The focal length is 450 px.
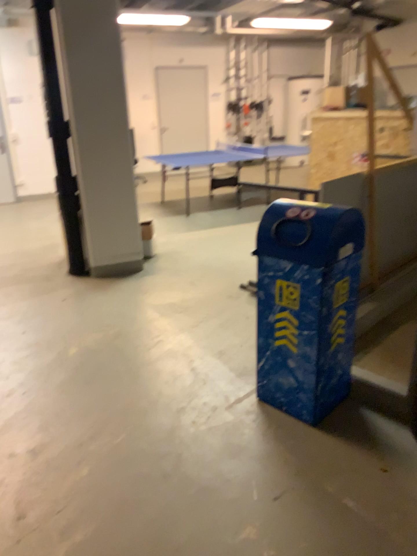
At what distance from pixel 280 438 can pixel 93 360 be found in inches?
53.8

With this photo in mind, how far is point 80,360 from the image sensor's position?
9.84ft

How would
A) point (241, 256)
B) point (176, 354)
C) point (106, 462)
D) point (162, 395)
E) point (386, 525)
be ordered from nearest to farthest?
point (386, 525)
point (106, 462)
point (162, 395)
point (176, 354)
point (241, 256)

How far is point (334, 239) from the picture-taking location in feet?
6.71

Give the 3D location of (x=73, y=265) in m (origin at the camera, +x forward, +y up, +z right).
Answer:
(4.40, 0.07, -1.30)

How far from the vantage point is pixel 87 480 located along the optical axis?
79.4 inches

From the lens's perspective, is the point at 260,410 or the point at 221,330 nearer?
the point at 260,410

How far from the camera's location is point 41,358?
10.00ft

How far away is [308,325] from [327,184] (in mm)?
1780

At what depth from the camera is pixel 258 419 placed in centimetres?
237

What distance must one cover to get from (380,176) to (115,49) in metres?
2.49

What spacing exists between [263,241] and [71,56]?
2611mm

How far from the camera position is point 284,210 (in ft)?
7.07

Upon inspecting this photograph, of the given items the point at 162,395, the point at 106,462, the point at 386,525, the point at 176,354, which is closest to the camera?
the point at 386,525

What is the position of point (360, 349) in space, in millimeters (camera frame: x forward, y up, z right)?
(3012, -516, 1014)

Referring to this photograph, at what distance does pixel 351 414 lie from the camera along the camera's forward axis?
2.39 metres

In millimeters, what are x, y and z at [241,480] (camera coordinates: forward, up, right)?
(1989, -911, 147)

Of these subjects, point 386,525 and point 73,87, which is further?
point 73,87

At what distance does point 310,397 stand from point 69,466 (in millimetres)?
1186

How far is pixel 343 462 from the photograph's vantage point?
206 cm

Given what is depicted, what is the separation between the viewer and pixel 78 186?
13.3 ft

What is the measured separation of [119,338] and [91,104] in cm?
205

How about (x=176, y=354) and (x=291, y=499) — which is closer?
(x=291, y=499)
